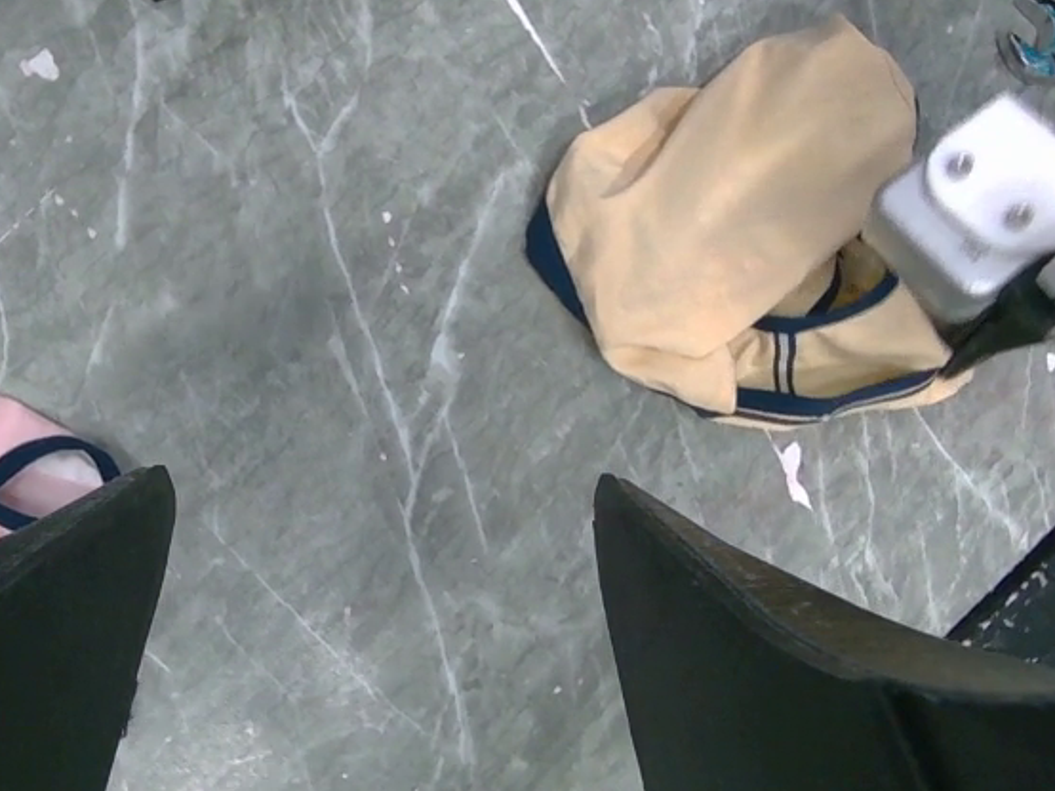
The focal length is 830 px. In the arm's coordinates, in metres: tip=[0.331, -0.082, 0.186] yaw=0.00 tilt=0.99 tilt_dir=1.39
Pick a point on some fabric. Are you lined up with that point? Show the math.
Fabric: pixel (699, 252)
Going straight down, the gripper lands at: (277, 474)
Error right in the picture ≈ 0.159 m
Error up in the picture ≈ 0.089 m
Picture right, in the arm's axes = (cos(yaw), sin(yaw)) = (cos(0.00), sin(0.00)) = (1.000, 0.000)
Picture up, in the arm's axes = (-sin(yaw), cos(yaw)) = (0.000, 1.000)
Move = error right · picture right + error up · picture up = 0.159 · (1.000, 0.000) + 0.089 · (0.000, 1.000) = (0.159, 0.089) m
New position = tip + move = (0.331, -0.082) + (0.159, 0.089) = (0.490, 0.007) m
Distance to move = √(0.159² + 0.089²) = 0.182 m
Lined up (within 0.02 m)? 0.182 ≥ 0.02, so no
